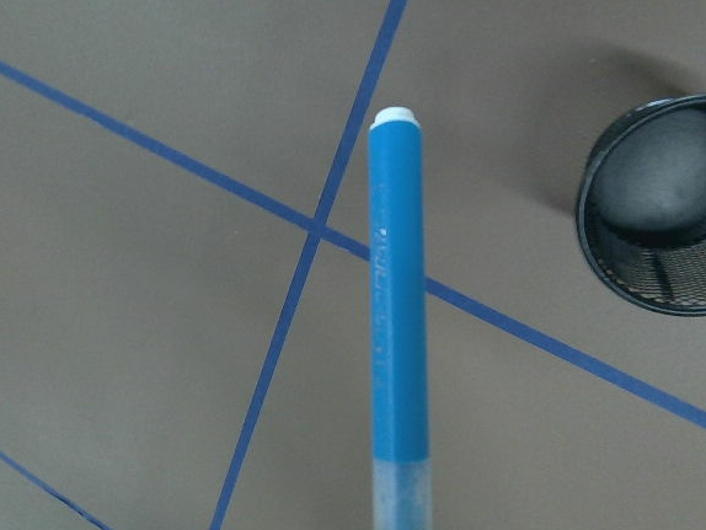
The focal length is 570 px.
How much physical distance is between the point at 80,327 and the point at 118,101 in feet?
0.704

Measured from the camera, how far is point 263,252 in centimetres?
42.6

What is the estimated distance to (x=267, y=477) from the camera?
489mm

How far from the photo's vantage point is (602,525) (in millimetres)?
387

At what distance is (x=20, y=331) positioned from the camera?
554mm

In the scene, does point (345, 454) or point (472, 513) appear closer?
point (472, 513)

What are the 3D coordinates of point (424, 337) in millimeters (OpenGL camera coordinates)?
(19, -20, -153)

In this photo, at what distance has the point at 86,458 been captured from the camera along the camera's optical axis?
1.880ft

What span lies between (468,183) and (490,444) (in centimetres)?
18.5

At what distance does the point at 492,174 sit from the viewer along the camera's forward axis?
349 millimetres

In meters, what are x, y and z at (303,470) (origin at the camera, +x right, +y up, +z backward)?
(-0.041, -0.171, -0.472)

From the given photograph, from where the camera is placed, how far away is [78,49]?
43.4cm

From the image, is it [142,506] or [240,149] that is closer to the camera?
[240,149]

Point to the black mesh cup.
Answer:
[686,277]

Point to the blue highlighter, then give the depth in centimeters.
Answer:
(401, 303), 15.1 centimeters

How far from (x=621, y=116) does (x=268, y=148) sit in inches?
8.86

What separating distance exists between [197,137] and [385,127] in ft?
0.963

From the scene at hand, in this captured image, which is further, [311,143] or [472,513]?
[472,513]

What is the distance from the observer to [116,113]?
0.438 meters
